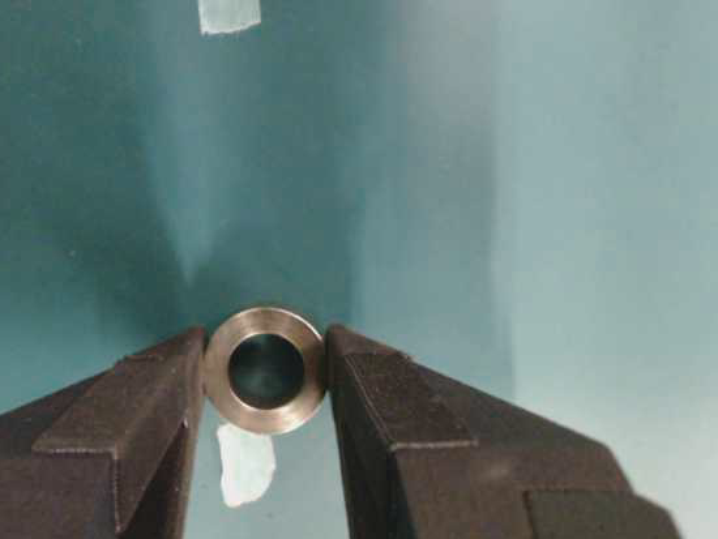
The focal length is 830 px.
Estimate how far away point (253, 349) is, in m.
0.164
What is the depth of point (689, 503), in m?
0.171
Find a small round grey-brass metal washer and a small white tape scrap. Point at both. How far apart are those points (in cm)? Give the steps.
Small round grey-brass metal washer: pixel (260, 320), depth ≈ 17.0 cm
Small white tape scrap: pixel (248, 462), depth ≈ 17.0 cm
Gap in the image plane ≈ 2.9 cm
Depth gap = 17.0 − 17.0 = 0.0 cm
Straight-line distance = √(gap in the image plane² + depth gap²) = √(2.9² + 0.0²) = 2.9 cm
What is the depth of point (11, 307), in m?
0.165
